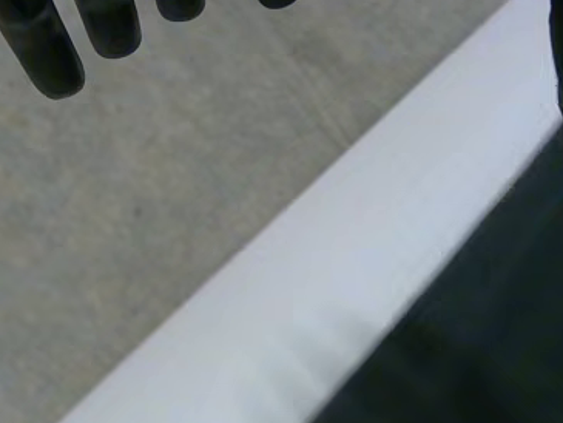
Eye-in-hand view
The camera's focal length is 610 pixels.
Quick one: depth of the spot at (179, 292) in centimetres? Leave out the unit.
61.4
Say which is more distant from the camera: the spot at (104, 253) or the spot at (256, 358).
spot at (104, 253)
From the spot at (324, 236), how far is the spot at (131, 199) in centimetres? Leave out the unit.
19.3
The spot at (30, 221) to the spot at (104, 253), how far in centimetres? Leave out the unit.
7.3
